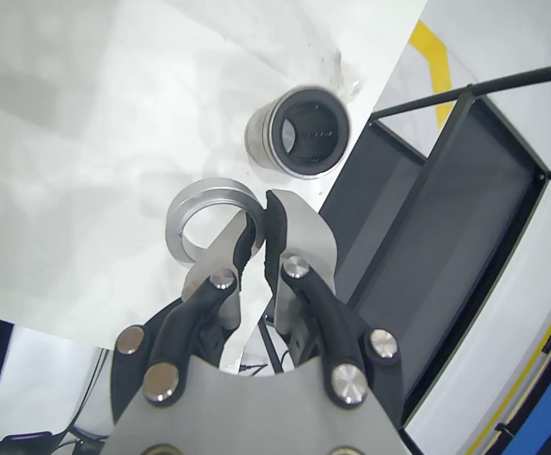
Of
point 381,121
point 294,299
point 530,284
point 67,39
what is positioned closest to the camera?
point 294,299

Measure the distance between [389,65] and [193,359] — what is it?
0.832 feet

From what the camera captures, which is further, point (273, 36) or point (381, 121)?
point (381, 121)

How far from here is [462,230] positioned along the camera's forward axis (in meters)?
0.574

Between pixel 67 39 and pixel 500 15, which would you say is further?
pixel 500 15

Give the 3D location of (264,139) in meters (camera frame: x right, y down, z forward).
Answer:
(-0.007, -0.050, 0.139)

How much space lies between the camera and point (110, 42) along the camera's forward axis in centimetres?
15.0

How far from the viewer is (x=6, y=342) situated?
40.3 cm

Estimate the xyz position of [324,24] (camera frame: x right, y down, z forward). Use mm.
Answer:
(39, -160, 181)

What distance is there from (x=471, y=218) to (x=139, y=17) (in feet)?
2.323

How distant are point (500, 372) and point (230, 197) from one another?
219.7 centimetres

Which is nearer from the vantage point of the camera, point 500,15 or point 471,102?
point 471,102

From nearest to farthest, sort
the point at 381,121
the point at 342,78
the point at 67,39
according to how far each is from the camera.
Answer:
the point at 67,39, the point at 342,78, the point at 381,121

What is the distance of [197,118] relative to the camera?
18.0 cm

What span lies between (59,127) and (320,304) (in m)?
0.206

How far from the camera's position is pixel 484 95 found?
0.463 meters

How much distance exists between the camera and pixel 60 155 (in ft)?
0.536

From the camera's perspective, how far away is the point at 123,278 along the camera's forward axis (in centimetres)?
20.2

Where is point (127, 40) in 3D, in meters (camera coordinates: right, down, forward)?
(-0.102, -0.128, 0.153)

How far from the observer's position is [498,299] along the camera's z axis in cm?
130.2

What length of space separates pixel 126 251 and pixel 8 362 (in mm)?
473

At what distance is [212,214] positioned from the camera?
20.4 cm

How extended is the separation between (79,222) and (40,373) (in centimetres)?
47.4
